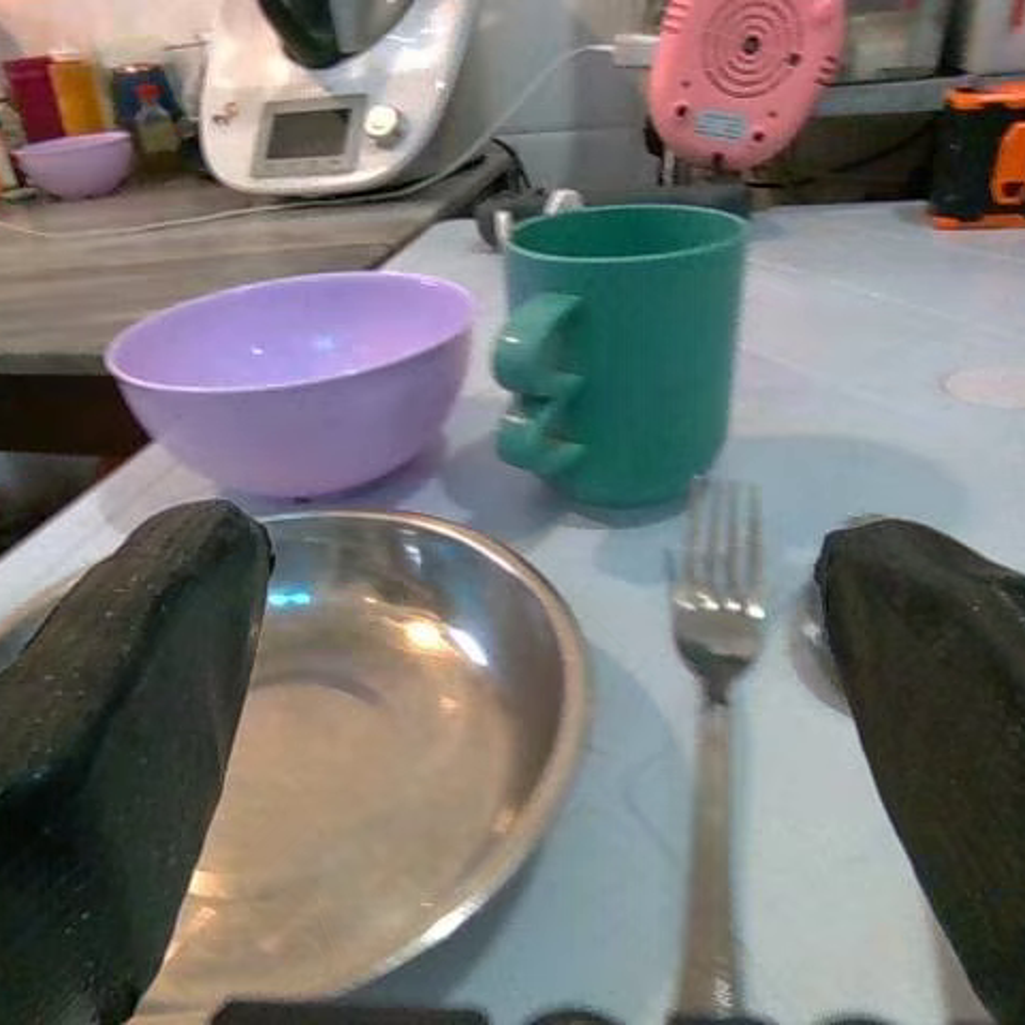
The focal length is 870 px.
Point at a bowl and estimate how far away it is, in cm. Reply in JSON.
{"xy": [306, 385], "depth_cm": 27.0}
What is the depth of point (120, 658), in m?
0.067
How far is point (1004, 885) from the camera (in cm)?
6.8
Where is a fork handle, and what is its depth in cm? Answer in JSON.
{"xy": [707, 991], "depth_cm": 16.1}
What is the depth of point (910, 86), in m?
0.637
